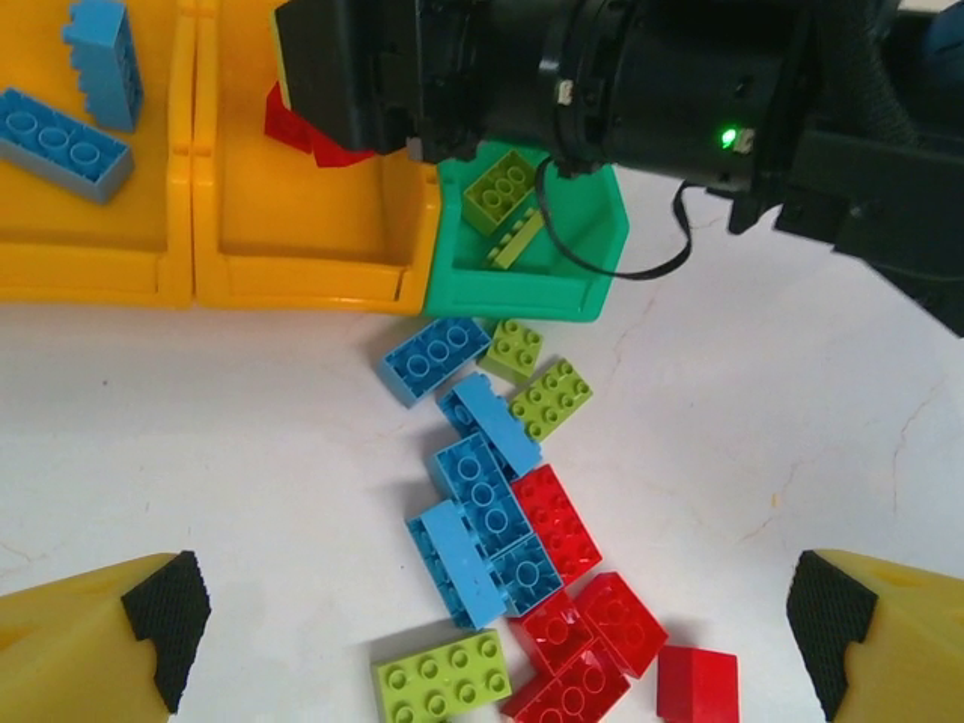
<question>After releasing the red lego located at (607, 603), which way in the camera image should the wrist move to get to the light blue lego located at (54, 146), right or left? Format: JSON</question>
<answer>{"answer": "left"}</answer>
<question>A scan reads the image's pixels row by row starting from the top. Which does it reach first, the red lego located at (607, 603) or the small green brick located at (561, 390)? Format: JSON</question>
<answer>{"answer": "the small green brick"}</answer>
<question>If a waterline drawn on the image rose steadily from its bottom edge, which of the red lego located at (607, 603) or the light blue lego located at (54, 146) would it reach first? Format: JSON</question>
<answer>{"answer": "the red lego"}</answer>
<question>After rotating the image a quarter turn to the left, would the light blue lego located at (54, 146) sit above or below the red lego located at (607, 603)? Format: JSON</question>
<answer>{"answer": "below"}</answer>
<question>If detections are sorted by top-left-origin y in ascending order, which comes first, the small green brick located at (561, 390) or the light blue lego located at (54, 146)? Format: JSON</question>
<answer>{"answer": "the light blue lego"}</answer>
